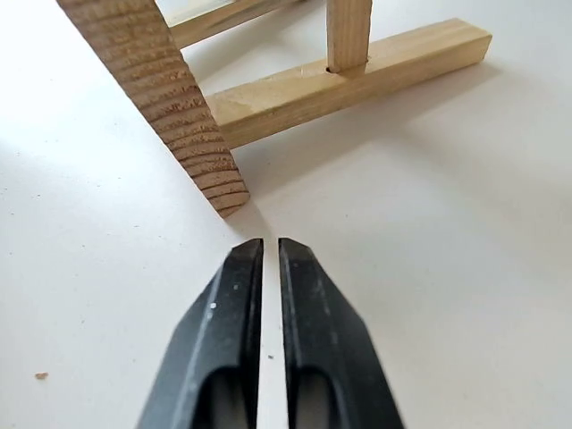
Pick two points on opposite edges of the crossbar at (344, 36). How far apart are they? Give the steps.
Real size ≈ 2.6 cm
Opposite edges: (327, 36), (369, 36)
Apparent size = 369 − 327 = 42 px
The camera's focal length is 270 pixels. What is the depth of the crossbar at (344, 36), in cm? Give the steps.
Depth = focal length × real size / apparent size = 270 × 2.6 / 42 = 16.7 cm
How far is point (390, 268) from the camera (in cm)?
13.6
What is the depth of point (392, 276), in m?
0.134
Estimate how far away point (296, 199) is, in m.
0.167
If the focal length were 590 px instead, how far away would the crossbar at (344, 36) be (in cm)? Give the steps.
Depth = focal length × real size / apparent size = 590 × 2.6 / 42 = 36.5 cm
